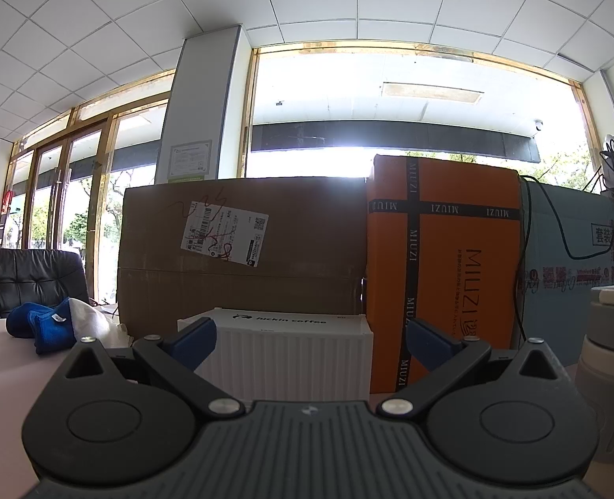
Pixel column 375, row 36 appears at a camera distance of 2.00 m.
The z-distance from the camera to pixel column 282, row 44 is 2.18 m.
Between pixel column 517, row 72 and pixel column 135, row 319, the more distant from the lens is pixel column 517, row 72.
For pixel column 263, row 64 versus pixel column 373, row 175, the deeper object is pixel column 263, row 64.
The camera sees pixel column 246, row 105 at a depth of 2.21 m.
The real-world distance between pixel column 263, row 64 and pixel column 375, row 36 is approximately 1.11 m.
The segment joining pixel column 246, row 105 and pixel column 282, row 44 has a length of 0.69 m.
